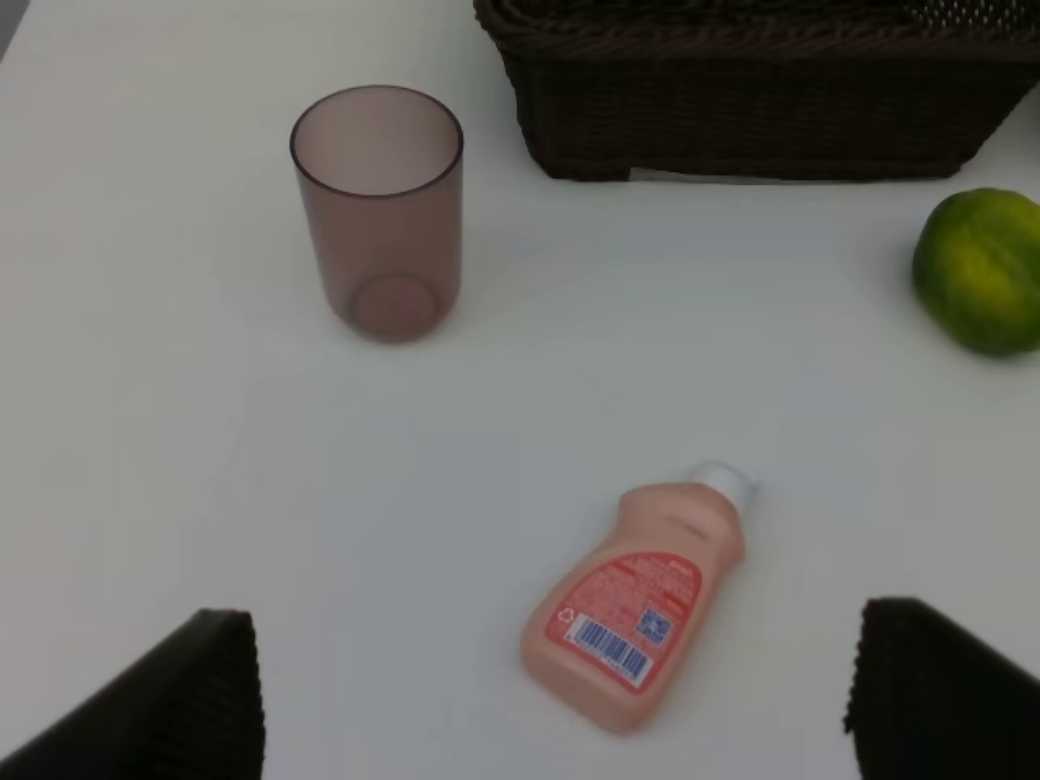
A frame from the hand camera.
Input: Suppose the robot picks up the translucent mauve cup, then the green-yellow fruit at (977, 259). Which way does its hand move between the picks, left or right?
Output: Right
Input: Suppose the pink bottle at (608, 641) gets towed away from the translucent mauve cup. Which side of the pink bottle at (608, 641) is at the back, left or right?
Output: Left
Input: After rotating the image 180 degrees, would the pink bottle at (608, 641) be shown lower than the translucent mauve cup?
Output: No
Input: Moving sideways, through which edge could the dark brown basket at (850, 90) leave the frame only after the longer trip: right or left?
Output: Left
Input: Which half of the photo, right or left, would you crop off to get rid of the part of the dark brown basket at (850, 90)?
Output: Right
